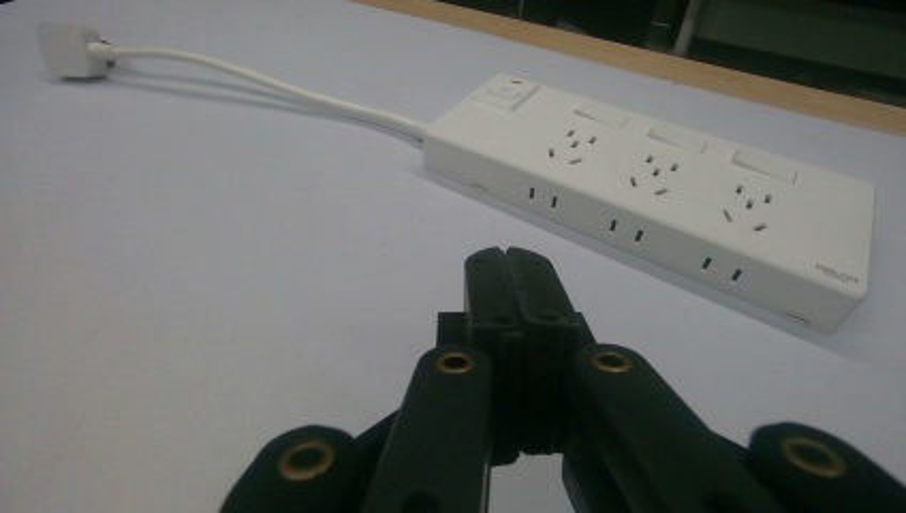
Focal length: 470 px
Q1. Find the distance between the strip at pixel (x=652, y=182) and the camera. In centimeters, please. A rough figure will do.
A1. approximately 22 cm

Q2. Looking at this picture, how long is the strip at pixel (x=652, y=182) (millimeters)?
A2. approximately 209 mm

